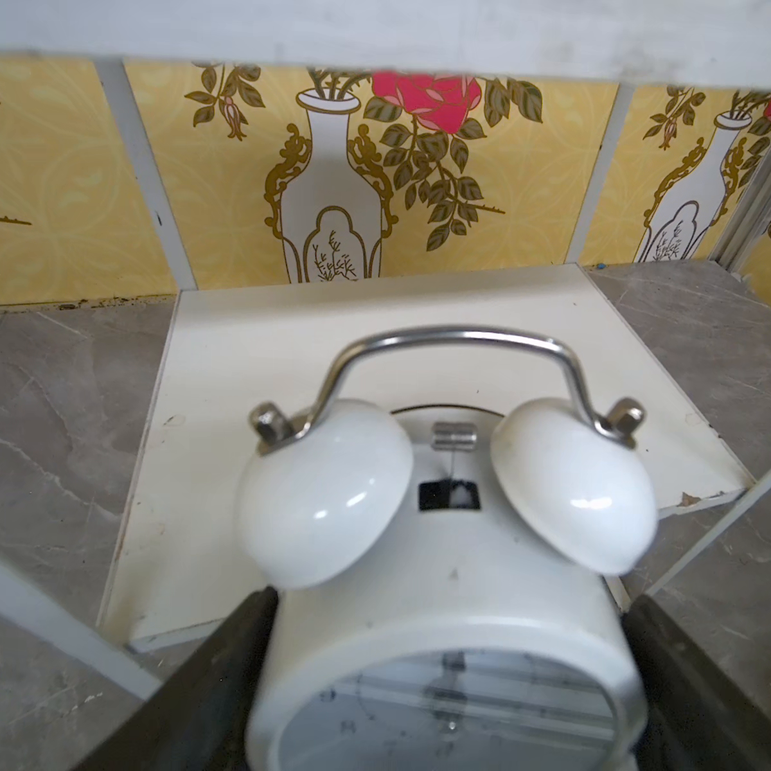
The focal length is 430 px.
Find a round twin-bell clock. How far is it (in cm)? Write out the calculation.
Location: (435, 528)
Edge pixels: (245, 549), (645, 549)
Apparent span = 645 − 245 = 400 px
Actual span ≈ 6.9 cm
Distance from the camera = focal length × actual span / apparent span = 430 × 6.9 / 400 = 7.4 cm
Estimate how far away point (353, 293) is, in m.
0.29
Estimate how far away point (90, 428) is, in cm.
38.9
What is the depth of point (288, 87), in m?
0.45
